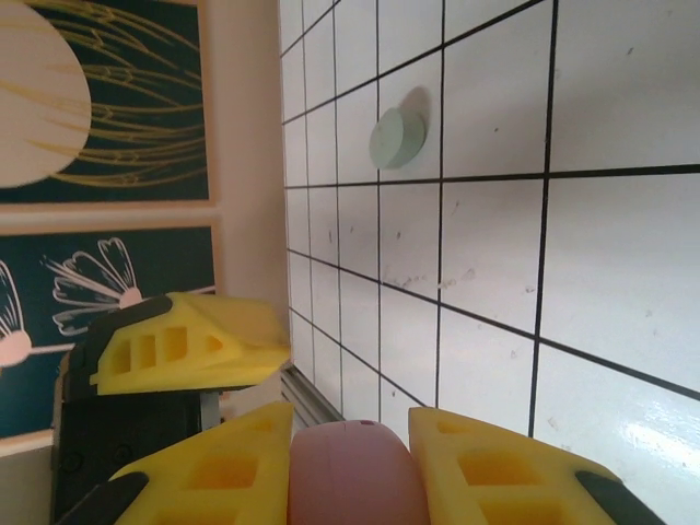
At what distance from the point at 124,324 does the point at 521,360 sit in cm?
24.0

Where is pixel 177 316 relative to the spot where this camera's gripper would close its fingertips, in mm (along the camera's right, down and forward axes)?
(-53, -20, 33)

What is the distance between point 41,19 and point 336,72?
452 millimetres

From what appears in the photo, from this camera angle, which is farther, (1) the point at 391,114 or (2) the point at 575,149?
(1) the point at 391,114

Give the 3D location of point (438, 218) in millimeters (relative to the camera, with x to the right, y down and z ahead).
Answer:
(72, -40, 351)

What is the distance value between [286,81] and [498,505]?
0.685 meters

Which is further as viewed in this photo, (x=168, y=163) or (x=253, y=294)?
(x=253, y=294)

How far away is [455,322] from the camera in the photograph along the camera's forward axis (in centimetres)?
34.2

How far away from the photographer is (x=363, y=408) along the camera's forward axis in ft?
1.667

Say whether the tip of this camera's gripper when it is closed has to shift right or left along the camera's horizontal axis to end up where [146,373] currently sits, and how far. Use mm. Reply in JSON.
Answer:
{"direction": "left", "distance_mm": 62}

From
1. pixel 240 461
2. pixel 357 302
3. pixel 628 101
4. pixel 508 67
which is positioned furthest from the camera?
pixel 357 302

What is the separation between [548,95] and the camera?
0.247 meters

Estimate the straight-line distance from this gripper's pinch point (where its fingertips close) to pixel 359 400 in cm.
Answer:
44.4

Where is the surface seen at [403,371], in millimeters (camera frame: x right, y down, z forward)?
(52, 101, 420)

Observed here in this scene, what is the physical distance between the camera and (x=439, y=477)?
0.206 ft

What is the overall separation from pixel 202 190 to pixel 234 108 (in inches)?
5.85

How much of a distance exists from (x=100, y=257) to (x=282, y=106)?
372 millimetres

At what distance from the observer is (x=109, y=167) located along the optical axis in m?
0.663

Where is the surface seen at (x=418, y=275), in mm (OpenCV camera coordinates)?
(61, 7, 382)

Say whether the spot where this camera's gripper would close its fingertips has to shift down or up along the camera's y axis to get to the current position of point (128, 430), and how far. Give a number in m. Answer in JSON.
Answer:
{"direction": "down", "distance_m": 0.023}

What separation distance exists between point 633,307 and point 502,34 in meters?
0.184

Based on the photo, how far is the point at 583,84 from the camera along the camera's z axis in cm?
22.7

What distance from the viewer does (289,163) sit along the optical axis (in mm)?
672

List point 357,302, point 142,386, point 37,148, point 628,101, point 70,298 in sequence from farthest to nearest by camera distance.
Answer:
point 70,298, point 37,148, point 357,302, point 628,101, point 142,386

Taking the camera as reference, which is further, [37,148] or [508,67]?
[37,148]

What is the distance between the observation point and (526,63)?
25.8cm

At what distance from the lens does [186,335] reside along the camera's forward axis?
0.406 ft
